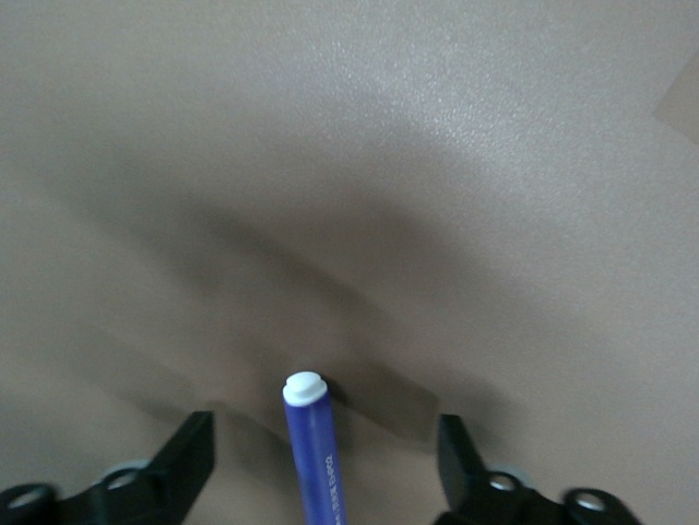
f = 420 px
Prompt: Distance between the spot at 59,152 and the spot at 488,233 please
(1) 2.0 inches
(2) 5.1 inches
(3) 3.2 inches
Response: 2

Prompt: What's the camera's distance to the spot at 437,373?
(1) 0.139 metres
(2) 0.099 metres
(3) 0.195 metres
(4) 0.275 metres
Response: 1

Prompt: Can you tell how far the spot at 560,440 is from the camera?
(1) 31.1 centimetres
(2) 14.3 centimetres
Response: 2

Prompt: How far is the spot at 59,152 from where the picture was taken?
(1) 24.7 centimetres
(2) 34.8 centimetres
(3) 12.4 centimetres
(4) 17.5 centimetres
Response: 3

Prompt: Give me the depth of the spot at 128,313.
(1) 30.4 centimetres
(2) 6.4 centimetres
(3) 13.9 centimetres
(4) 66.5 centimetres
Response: 3

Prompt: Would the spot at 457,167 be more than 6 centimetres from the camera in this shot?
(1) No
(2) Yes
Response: 2

